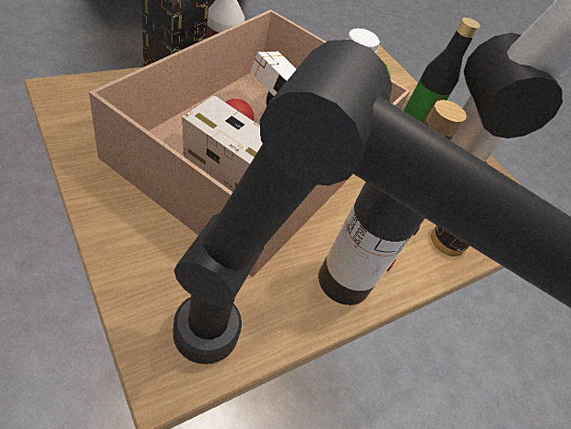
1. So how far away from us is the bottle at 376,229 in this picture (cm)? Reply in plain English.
The bottle at 376,229 sits about 48.5 centimetres away.
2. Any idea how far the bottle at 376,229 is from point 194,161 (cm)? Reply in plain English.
The distance is about 32.6 centimetres.
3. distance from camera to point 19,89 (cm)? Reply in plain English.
Depth: 171.4 centimetres.
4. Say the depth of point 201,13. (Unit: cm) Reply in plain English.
68.3 centimetres.
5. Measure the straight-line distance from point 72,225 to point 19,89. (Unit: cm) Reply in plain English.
They're about 143.3 centimetres apart.
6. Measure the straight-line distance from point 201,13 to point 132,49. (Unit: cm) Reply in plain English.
Somewhere around 152.4 centimetres.
